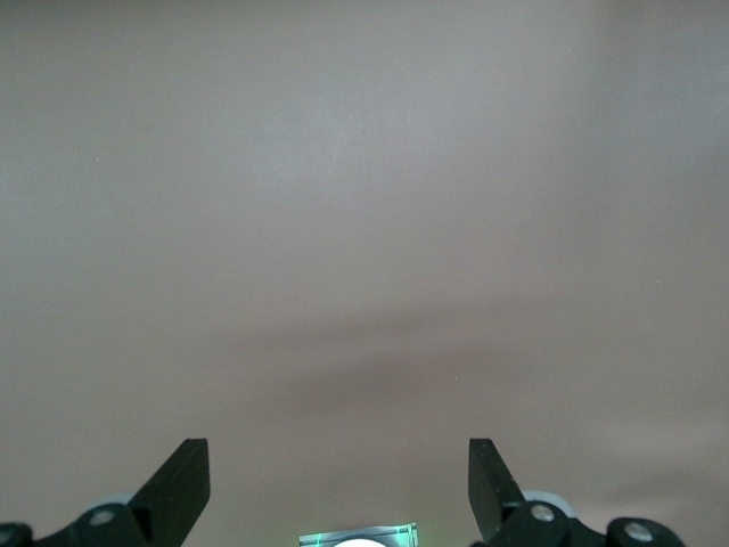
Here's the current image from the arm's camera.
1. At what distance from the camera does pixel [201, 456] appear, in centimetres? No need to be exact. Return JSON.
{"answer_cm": 14}
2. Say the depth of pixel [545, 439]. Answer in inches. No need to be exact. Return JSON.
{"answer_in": 28}
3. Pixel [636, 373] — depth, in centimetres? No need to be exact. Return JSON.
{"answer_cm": 70}
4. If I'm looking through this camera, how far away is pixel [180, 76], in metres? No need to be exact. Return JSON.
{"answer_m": 0.61}
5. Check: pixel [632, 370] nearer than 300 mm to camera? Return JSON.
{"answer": false}
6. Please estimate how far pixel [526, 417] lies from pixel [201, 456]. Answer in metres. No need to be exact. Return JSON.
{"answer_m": 0.67}
